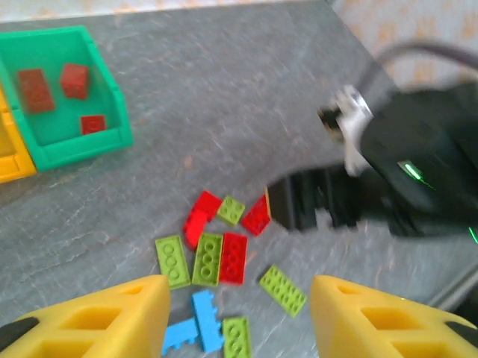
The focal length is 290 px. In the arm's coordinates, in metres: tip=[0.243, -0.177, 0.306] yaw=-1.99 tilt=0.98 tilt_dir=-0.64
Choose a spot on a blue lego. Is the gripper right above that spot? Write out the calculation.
Blue lego: pixel (208, 326)
Going straight down, the gripper lands at: (164, 324)
Error right in the image ≈ 0.046 m
Error up in the image ≈ -0.002 m
Image right, in the arm's axes = (cos(yaw), sin(yaw)) = (cos(-1.99), sin(-1.99)) = (-0.407, -0.913)
Image up, in the arm's axes = (-sin(yaw), cos(yaw)) = (0.913, -0.407)
Move = error right * image right + error up * image up = 0.046 * (-0.407, -0.913) + (-0.002) * (0.913, -0.407) = (-0.021, -0.041) m
New position = tip + move = (0.243, -0.177) + (-0.021, -0.041) = (0.222, -0.218) m
Length of the move = sqrt((-0.021)^2 + (-0.041)^2) = 0.046 m
Lined up (within 0.02 m)? 0.046 >= 0.02, so no
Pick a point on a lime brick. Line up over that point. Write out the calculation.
Lime brick: pixel (289, 296)
Going straight down, the gripper lands at: (164, 324)
Error right in the image ≈ 0.160 m
Error up in the image ≈ 0.035 m
Image right, in the arm's axes = (cos(yaw), sin(yaw)) = (cos(-1.99), sin(-1.99)) = (-0.407, -0.913)
Image up, in the arm's axes = (-sin(yaw), cos(yaw)) = (0.913, -0.407)
Move = error right * image right + error up * image up = 0.160 * (-0.407, -0.913) + 0.035 * (0.913, -0.407) = (-0.033, -0.160) m
New position = tip + move = (0.243, -0.177) + (-0.033, -0.160) = (0.210, -0.337) m
Length of the move = sqrt((-0.033)^2 + (-0.160)^2) = 0.163 m
Lined up to begin with (within 0.02 m)? 0.163 >= 0.02, so no
